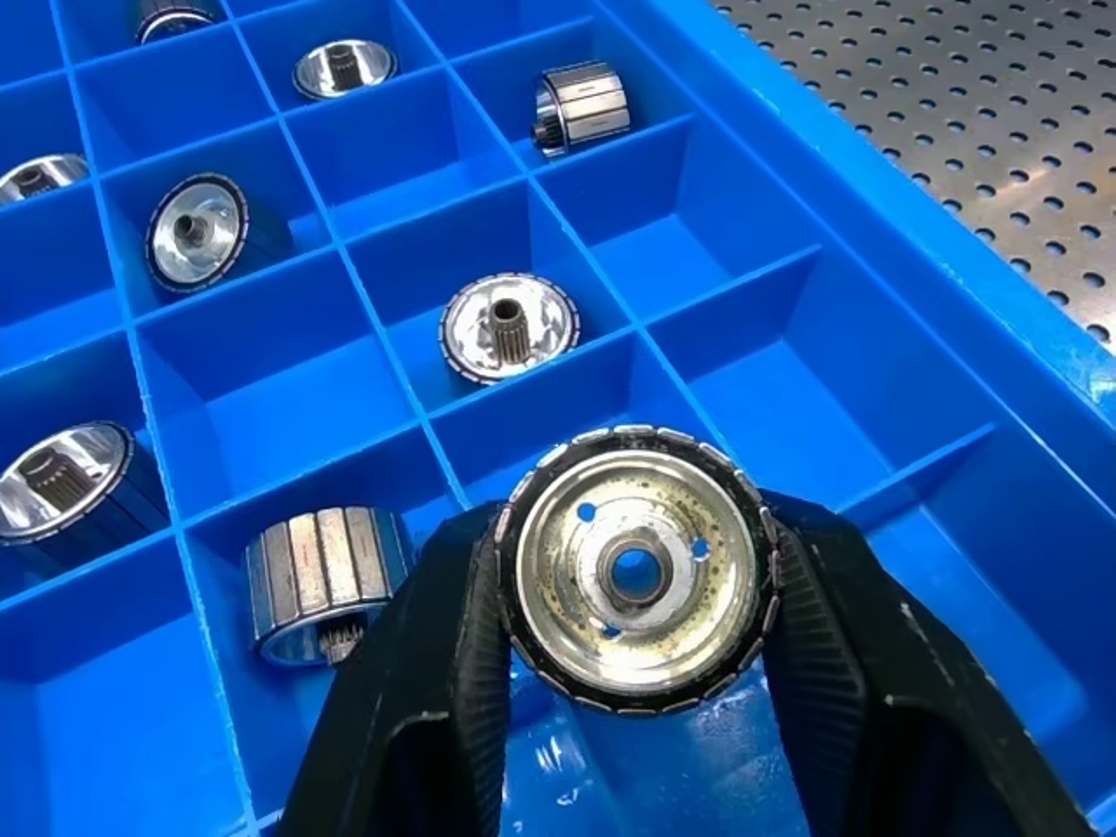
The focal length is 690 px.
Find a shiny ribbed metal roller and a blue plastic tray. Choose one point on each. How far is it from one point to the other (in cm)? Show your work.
Shiny ribbed metal roller: at (326, 567), depth ≈ 13.3 cm
Blue plastic tray: at (789, 309), depth ≈ 18.1 cm
Gap in the image plane ≈ 12.1 cm
Depth gap = 18.1 - 13.3 = 4.8 cm
Straight-line distance = √(gap in the image plane² + depth gap²) = √(12.1² + 4.8²) = 13.0 cm
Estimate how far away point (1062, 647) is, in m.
0.145
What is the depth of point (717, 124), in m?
0.179
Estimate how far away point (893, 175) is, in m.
0.149
